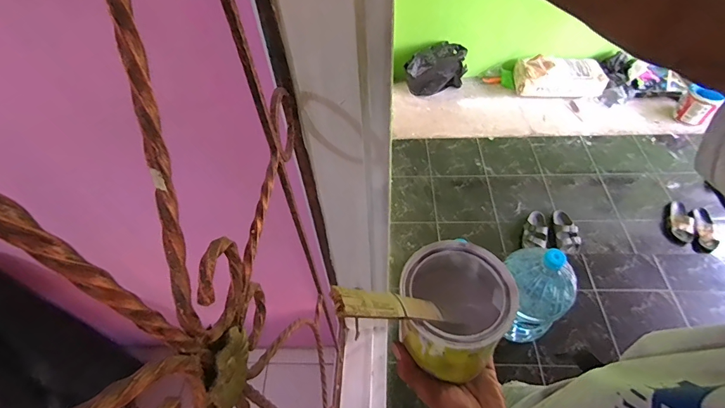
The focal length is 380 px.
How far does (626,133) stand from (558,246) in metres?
0.994

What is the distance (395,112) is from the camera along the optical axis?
7.589 feet

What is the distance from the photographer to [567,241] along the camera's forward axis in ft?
5.901

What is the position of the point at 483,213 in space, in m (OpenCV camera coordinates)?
(0.612, 0.046, 1.923)

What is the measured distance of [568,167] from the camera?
211.1 centimetres

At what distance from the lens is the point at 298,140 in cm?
49.9

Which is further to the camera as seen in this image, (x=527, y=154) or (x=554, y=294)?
(x=527, y=154)

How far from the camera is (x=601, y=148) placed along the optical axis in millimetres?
2175

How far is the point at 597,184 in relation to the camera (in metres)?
2.024

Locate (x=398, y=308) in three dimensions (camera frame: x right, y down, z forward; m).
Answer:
(0.029, 0.083, 0.302)

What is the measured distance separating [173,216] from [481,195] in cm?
192.8

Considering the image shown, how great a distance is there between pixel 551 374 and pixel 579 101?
1.664m

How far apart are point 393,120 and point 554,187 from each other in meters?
0.961

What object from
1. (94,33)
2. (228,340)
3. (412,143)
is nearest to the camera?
(228,340)

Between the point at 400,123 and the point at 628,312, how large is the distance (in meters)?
1.463

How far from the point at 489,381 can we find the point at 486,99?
2315 millimetres

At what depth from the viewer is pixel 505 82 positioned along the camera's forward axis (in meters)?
2.466

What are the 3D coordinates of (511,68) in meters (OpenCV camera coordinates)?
(0.979, -0.887, 2.502)

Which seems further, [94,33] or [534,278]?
[534,278]

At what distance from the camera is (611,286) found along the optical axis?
1.589 meters

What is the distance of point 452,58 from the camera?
7.530ft

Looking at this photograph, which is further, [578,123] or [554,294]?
[578,123]

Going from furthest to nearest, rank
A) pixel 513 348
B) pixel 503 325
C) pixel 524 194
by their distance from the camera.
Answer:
pixel 524 194, pixel 513 348, pixel 503 325
